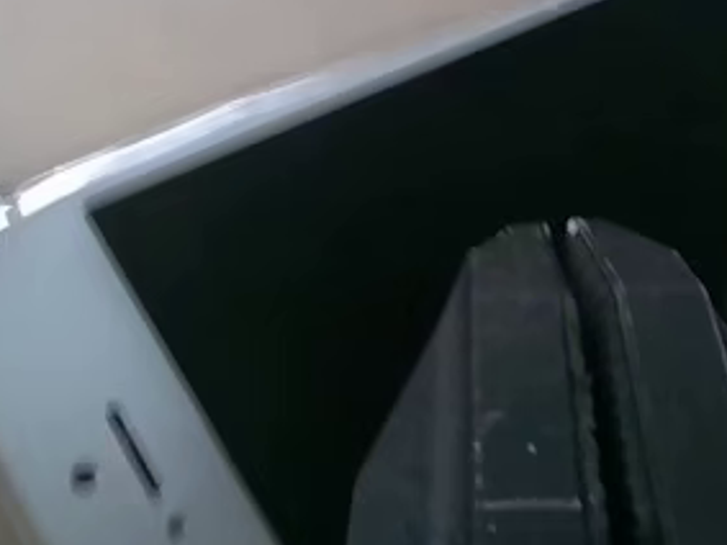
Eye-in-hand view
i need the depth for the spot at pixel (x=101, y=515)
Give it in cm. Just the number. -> 9.0
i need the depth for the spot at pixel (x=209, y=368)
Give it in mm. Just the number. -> 97
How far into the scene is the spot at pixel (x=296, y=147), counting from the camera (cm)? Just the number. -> 11.1
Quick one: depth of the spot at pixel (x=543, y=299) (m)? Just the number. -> 0.077
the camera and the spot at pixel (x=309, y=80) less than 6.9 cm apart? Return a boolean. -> False
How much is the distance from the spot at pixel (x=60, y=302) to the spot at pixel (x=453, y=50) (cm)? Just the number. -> 5.4
